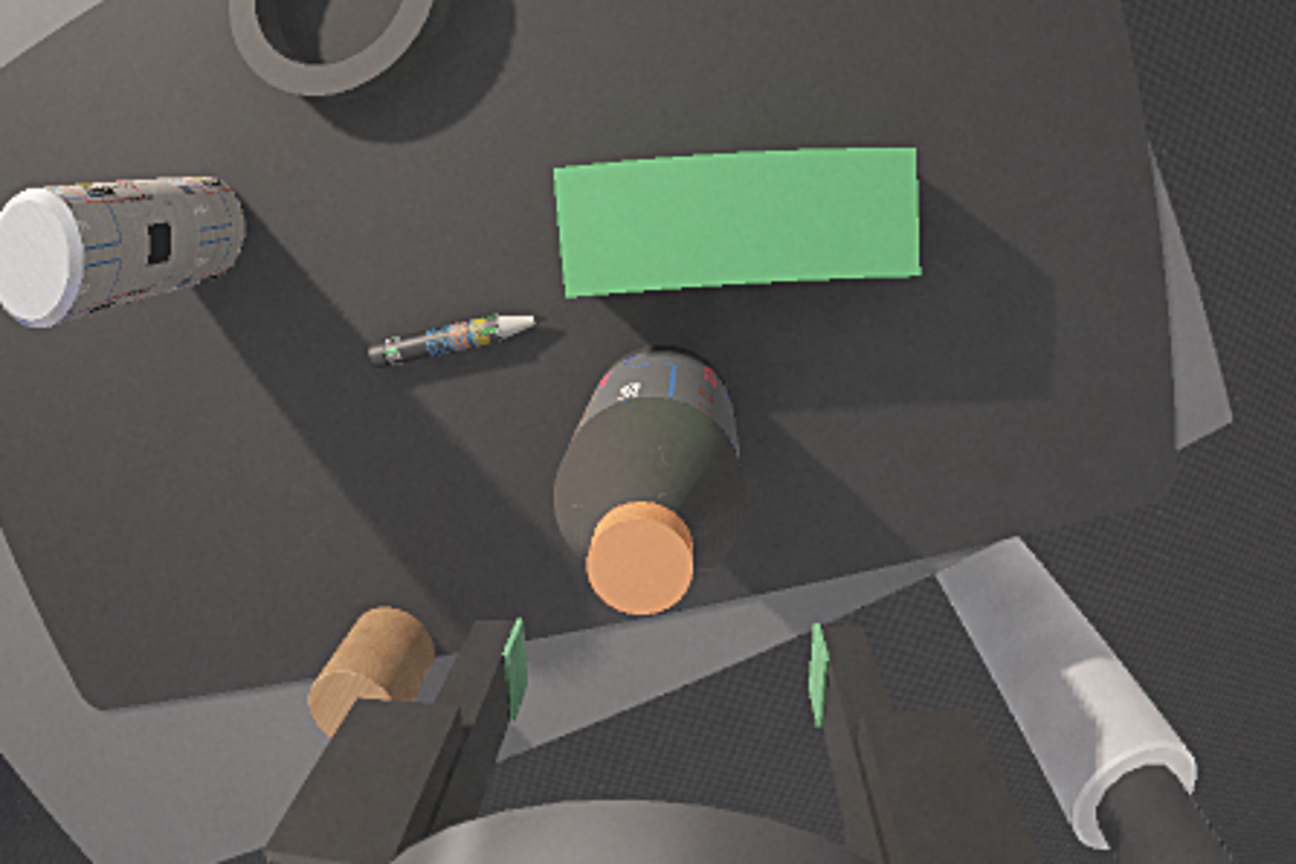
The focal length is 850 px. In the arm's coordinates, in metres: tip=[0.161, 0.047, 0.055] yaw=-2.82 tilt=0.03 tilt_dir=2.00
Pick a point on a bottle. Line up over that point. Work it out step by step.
Bottle: pixel (653, 479)
Where the gripper would land: (674, 549)
Error right in the image ≈ -0.007 m
Error up in the image ≈ 0.012 m
Image right, in the arm's axes = (cos(yaw), sin(yaw)) = (cos(-2.82), sin(-2.82)) = (-0.949, -0.316)
Image up, in the arm's axes = (-sin(yaw), cos(yaw)) = (0.316, -0.949)
Move = error right × image right + error up × image up = -0.007 × (-0.949, -0.316) + 0.012 × (0.316, -0.949) = (0.010, -0.009) m
Goal = tip + move = (0.161, 0.047) + (0.010, -0.009) = (0.171, 0.038) m
Length of the move = √(0.010² + (-0.009)²) = 0.013 m
Already lined up (within 0.02 m)? 0.013 < 0.02, so yes
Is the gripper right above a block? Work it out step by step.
Block: pixel (737, 218)
Where the gripper would land: (674, 549)
Error right in the image ≈ 0.021 m
Error up in the image ≈ 0.087 m
Image right, in the arm's axes = (cos(yaw), sin(yaw)) = (cos(-2.82), sin(-2.82)) = (-0.949, -0.316)
Image up, in the arm's axes = (-sin(yaw), cos(yaw)) = (0.316, -0.949)
Move = error right × image right + error up × image up = 0.021 × (-0.949, -0.316) + 0.087 × (0.316, -0.949) = (0.008, -0.089) m
Goal = tip + move = (0.161, 0.047) + (0.008, -0.089) = (0.169, -0.042) m
Length of the move = √(0.008² + (-0.089)²) = 0.089 m
Lined up (within 0.02 m)? 0.089 ≥ 0.02, so no
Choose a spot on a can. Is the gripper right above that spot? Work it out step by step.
Can: pixel (111, 244)
Where the gripper would land: (674, 549)
Error right in the image ≈ -0.213 m
Error up in the image ≈ 0.093 m
Image right, in the arm's axes = (cos(yaw), sin(yaw)) = (cos(-2.82), sin(-2.82)) = (-0.949, -0.316)
Image up, in the arm's axes = (-sin(yaw), cos(yaw)) = (0.316, -0.949)
Move = error right × image right + error up × image up = -0.213 × (-0.949, -0.316) + 0.093 × (0.316, -0.949) = (0.232, -0.021) m
Goal = tip + move = (0.161, 0.047) + (0.232, -0.021) = (0.393, 0.026) m
Length of the move = √(0.232² + (-0.021)²) = 0.233 m
Lined up (within 0.02 m)? 0.233 ≥ 0.02, so no
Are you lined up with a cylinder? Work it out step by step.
Cylinder: pixel (372, 665)
Where the gripper would land: (674, 549)
Error right in the image ≈ -0.148 m
Error up in the image ≈ -0.115 m
Image right, in the arm's axes = (cos(yaw), sin(yaw)) = (cos(-2.82), sin(-2.82)) = (-0.949, -0.316)
Image up, in the arm's axes = (-sin(yaw), cos(yaw)) = (0.316, -0.949)
Move = error right × image right + error up × image up = -0.148 × (-0.949, -0.316) + (-0.115) × (0.316, -0.949) = (0.104, 0.156) m
Goal = tip + move = (0.161, 0.047) + (0.104, 0.156) = (0.265, 0.203) m
Length of the move = √(0.104² + 0.156²) = 0.187 m
Lined up (within 0.02 m)? 0.187 ≥ 0.02, so no
